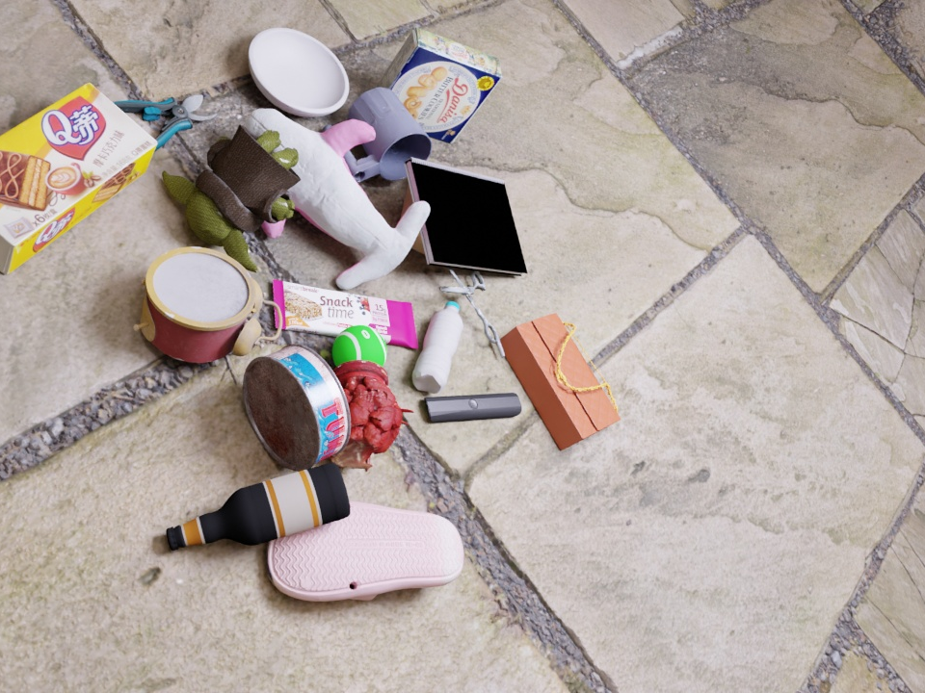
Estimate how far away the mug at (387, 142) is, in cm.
122.6
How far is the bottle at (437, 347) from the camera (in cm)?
113.5
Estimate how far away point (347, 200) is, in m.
1.076
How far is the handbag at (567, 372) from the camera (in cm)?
120.5
